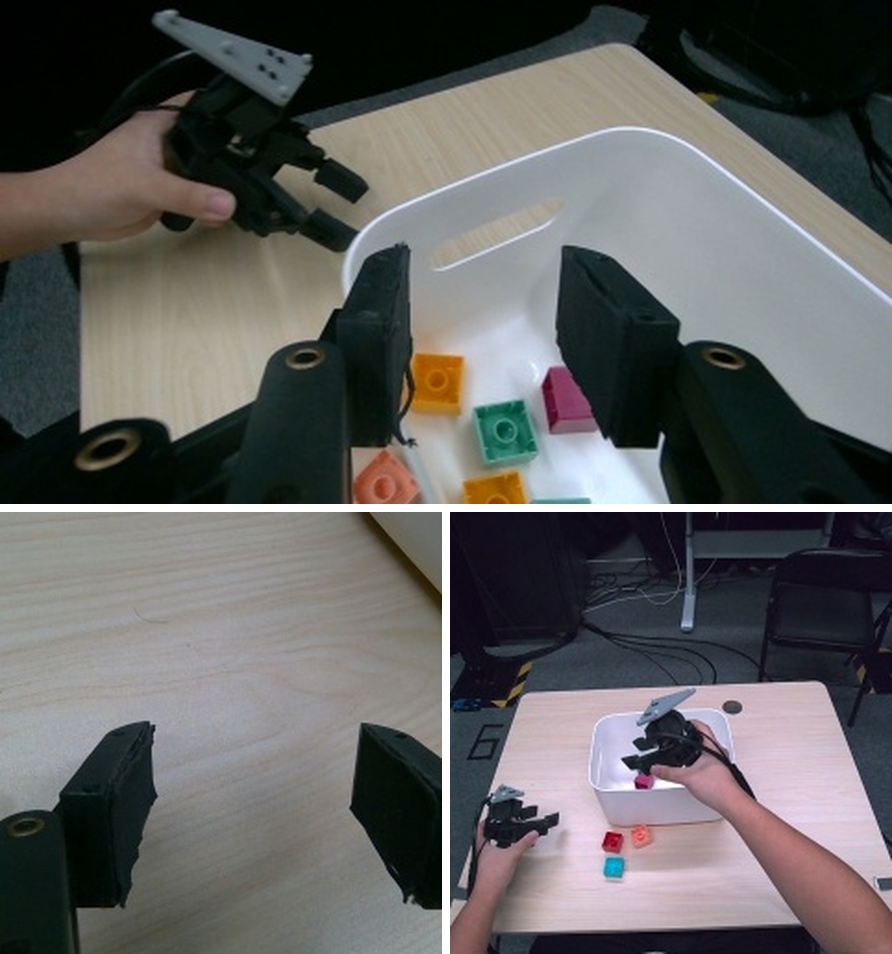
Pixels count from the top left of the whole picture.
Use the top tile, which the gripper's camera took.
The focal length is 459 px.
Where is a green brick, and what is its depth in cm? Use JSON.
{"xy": [503, 432], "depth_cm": 27.0}
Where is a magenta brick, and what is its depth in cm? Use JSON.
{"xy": [569, 402], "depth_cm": 26.5}
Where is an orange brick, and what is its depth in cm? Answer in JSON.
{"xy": [439, 381], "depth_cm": 28.4}
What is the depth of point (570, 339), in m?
0.09
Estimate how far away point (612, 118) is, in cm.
46.3
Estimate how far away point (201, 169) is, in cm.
27.6
